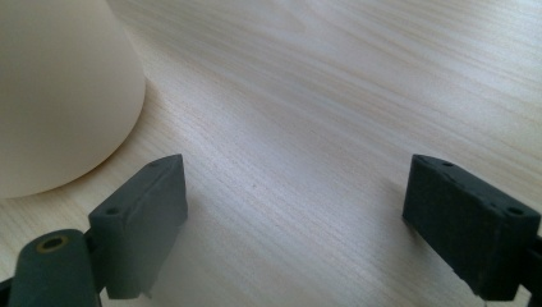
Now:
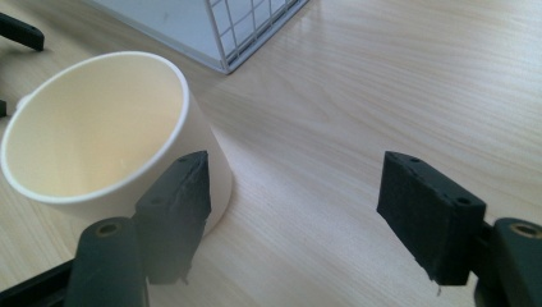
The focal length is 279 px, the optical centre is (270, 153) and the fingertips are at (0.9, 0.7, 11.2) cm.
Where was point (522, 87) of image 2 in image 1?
out of view
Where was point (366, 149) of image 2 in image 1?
[357, 67]
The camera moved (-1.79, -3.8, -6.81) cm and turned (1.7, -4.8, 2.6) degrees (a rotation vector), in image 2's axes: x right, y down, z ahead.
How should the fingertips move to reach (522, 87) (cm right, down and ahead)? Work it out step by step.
Same point in image 1: out of view, so can't triangulate
Estimated depth ~ 21.7 cm
Right of the camera ~ 19.8 cm
Down from the camera ~ -5.1 cm
Offset = (right, down, depth) - fingertips = (19.8, -5.1, 21.7) - (0.9, 0.7, 11.2) = (18.9, -5.8, 10.5) cm
Would the fingertips close on that exact spot? no
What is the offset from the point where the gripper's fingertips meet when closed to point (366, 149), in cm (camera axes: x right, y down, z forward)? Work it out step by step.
Same point in image 1: (357, 67)
Lens distortion: small
Without the rotation = (357, 67) rotated by (-1.7, 4.8, -2.6) degrees = (379, 69)
Parallax in y = 69 - 149 = -80 px
Pixels from centre = 69 - 153 = -84 px
Depth = (focal length * move down - pixels from centre * move ahead) / parallax = (279 * (-3.8) - (-84) * (-6.81)) / (-80) = (-1060.2 - 572.04) / (-80) = -1632.24 / (-80) = 20.4 cm
Right of the camera = (x - centre x) * depth / focal length = (366 - 270) * 20.4 / 279 = 7.0 cm
Down from the camera = (y - centre y) * depth / focal length = (149 - 153) * 20.4 / 279 = -0.3 cm
Offset = (right, down, depth) - fingertips = (7.0, -0.3, 20.4) - (0.9, 0.7, 11.2) = (6.1, -1.0, 9.2) cm
Would the fingertips close on that exact spot? no
